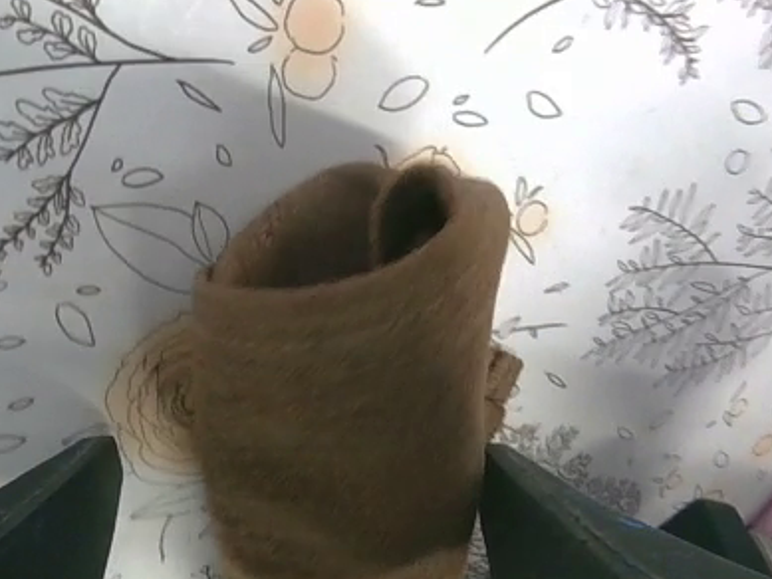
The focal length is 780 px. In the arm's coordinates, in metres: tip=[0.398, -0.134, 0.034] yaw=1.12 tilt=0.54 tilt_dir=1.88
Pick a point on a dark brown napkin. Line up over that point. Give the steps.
Dark brown napkin: at (350, 387)
Spot straight below the gripper: (294, 460)
Offset right in the image ≈ 0.003 m
Offset up in the image ≈ 0.025 m
Image right, in the arm's axes = (cos(yaw), sin(yaw)) = (cos(1.12), sin(1.12)) = (0.436, 0.900)
Image up, in the arm's axes = (-sin(yaw), cos(yaw)) = (-0.900, 0.436)
Move = offset right * image right + offset up * image up = 0.003 * (0.436, 0.900) + 0.025 * (-0.900, 0.436) = (-0.021, 0.014) m
Target = tip + move = (0.398, -0.134) + (-0.021, 0.014) = (0.377, -0.120) m
Distance to move = sqrt((-0.021)^2 + 0.014^2) = 0.025 m
Lined up to begin with (within 0.02 m)? 0.025 >= 0.02, so no
